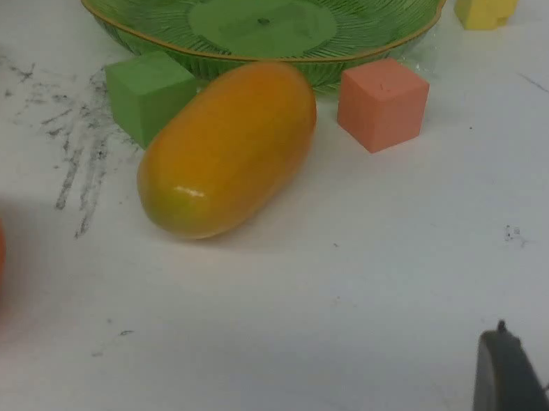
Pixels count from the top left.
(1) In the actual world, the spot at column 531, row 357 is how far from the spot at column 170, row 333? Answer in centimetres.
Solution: Somewhere around 14.8 cm.
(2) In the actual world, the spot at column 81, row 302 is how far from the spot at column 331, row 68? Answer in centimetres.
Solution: Somewhere around 18.8 cm.
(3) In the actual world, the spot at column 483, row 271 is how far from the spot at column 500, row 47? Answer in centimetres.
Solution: Somewhere around 23.0 cm.
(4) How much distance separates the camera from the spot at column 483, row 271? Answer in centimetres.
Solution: Depth: 28.9 cm.
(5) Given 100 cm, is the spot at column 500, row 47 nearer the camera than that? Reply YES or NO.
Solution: YES
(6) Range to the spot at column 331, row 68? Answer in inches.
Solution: Approximately 14.2 in.
